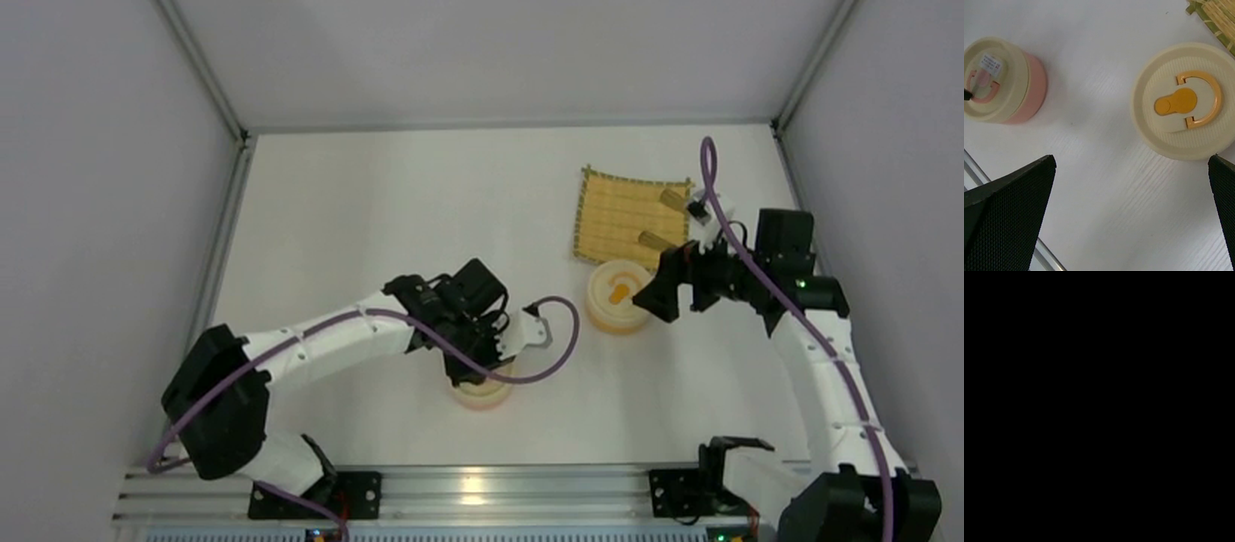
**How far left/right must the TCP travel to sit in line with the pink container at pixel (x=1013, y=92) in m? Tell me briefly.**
My estimate is 0.151 meters left.

